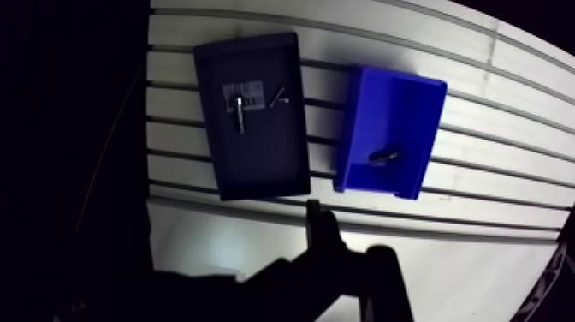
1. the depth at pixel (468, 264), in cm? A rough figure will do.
I'd say 51 cm.
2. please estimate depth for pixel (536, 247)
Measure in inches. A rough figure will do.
I'd say 20 in.
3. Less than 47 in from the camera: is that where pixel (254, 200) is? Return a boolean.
true
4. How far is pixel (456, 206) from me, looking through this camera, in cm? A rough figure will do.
I'd estimate 48 cm.
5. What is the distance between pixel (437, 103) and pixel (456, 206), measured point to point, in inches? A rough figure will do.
Roughly 9 in in a straight line.
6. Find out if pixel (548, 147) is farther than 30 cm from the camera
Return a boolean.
true
